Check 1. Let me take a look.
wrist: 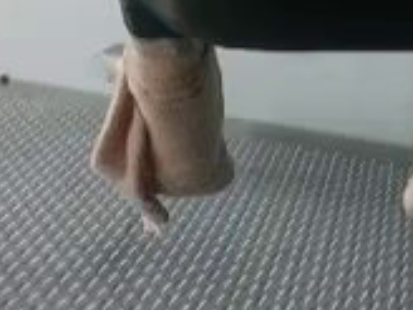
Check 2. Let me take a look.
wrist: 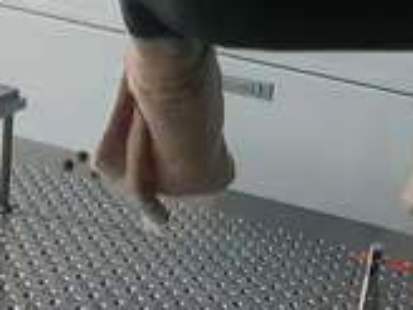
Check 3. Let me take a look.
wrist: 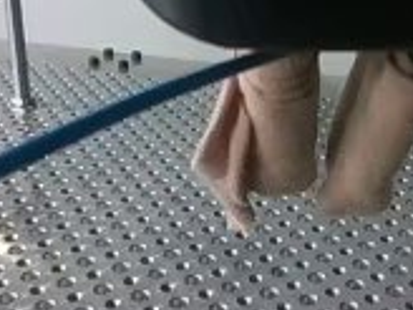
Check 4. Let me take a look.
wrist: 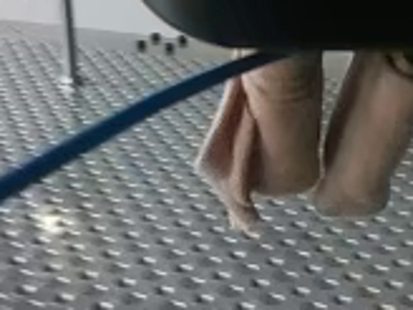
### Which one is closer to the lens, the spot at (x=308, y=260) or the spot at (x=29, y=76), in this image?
The spot at (x=308, y=260)

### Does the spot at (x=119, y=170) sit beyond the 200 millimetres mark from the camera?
Yes

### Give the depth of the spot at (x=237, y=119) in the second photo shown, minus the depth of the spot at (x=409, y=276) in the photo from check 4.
846 millimetres

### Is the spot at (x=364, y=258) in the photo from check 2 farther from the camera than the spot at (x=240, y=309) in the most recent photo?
Yes

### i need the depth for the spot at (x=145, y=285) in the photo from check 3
Approximately 395 millimetres

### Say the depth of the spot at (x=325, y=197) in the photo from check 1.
Approximately 706 millimetres

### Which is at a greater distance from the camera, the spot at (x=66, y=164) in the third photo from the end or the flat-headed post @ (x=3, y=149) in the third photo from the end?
The spot at (x=66, y=164) in the third photo from the end

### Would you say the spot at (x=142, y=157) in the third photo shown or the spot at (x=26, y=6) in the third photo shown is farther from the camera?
The spot at (x=26, y=6) in the third photo shown

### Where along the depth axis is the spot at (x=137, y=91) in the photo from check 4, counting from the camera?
Approximately 621 millimetres

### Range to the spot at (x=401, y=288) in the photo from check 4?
Approximately 357 millimetres

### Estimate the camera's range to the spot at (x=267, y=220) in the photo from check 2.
Approximately 733 millimetres

